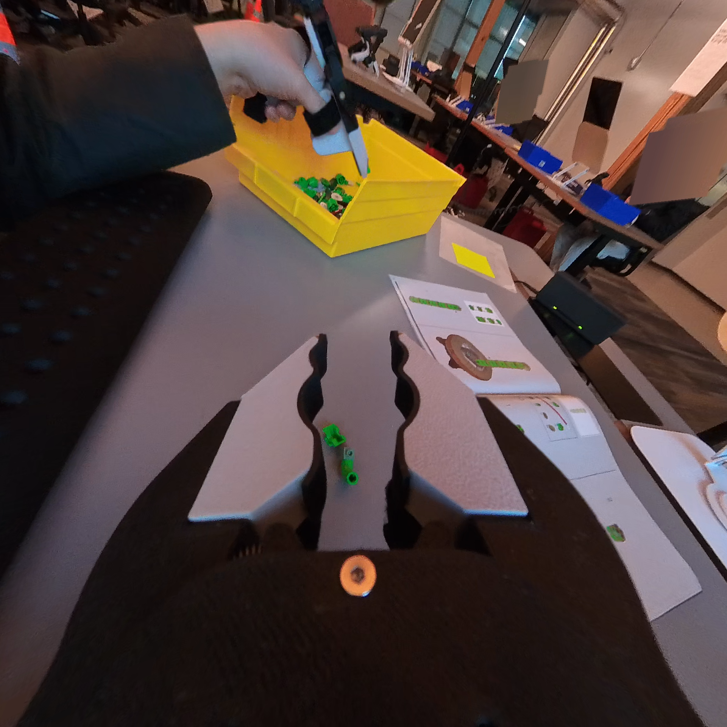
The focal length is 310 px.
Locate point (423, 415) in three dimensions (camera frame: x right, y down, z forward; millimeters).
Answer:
(17, 15, 88)

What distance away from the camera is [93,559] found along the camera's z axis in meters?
0.138

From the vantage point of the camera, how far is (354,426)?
0.234m

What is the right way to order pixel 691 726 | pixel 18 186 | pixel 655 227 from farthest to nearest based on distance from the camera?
pixel 655 227 → pixel 18 186 → pixel 691 726

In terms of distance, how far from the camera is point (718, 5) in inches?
153.38

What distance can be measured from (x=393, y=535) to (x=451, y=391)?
13.8cm

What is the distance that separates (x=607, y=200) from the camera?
5.868ft

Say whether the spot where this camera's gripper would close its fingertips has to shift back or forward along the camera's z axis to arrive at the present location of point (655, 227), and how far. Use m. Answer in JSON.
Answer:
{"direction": "forward", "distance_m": 2.269}

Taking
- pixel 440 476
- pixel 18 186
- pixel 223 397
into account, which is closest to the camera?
pixel 440 476

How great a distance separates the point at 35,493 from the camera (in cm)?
13.7

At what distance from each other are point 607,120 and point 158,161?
8.375 feet

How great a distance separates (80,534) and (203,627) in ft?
0.493

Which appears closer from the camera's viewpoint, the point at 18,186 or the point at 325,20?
the point at 18,186

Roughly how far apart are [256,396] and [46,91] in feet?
1.053

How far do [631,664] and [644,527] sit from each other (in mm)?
333

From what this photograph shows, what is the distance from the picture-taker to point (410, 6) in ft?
15.903

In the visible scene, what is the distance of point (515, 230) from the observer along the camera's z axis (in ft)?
10.480

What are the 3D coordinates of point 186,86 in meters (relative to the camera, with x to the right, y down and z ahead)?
(-0.147, -0.230, 0.253)

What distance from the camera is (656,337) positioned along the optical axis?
3129 millimetres

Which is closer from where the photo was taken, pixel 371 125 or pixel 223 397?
pixel 223 397

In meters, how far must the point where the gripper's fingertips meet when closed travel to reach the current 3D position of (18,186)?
0.303

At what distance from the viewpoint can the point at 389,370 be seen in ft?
0.949

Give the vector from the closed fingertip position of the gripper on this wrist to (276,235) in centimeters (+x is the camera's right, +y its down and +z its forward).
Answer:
(-10.4, -14.3, 21.9)

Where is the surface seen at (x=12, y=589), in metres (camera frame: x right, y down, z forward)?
(-0.142, 0.092, 0.124)

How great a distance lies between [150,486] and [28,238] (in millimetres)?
261

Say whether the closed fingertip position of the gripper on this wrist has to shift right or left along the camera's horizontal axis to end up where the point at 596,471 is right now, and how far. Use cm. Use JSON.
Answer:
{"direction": "right", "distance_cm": 22.8}

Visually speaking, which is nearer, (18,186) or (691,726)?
(691,726)
